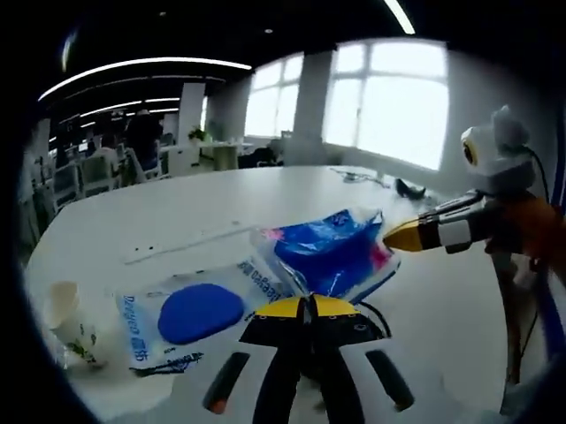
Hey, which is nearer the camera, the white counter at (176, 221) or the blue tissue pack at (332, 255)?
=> Looks like the blue tissue pack.
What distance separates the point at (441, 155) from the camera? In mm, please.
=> Looks like 1565 mm.
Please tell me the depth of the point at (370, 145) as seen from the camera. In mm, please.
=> I'd say 2166 mm.
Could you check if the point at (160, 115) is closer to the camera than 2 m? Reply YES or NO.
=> NO
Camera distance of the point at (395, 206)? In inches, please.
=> Roughly 27.1 in from the viewpoint.
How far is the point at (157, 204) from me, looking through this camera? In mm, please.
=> The point at (157, 204) sits about 430 mm away.
